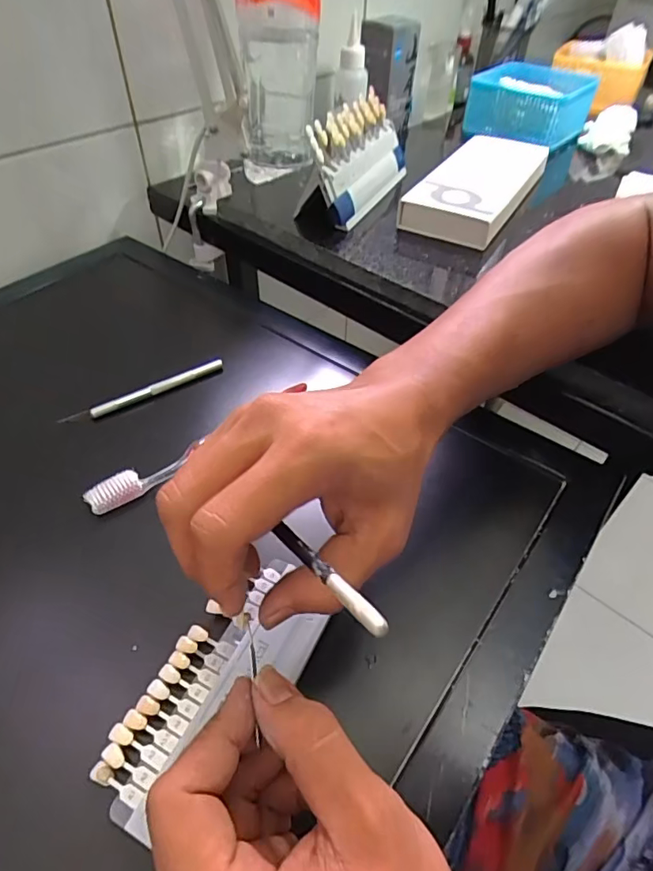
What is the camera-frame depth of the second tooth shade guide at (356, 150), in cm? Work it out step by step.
Edges: (371, 86), (343, 231)
Physical size across the view: about 15.6 cm
Apparent size = sqrt((371 - 343)^2 + (231 - 86)^2) = 148 px
Focal length: about 510 px
Distance = focal length * physical size / apparent size = 510 * 15.6 / 148 = 53.8 cm
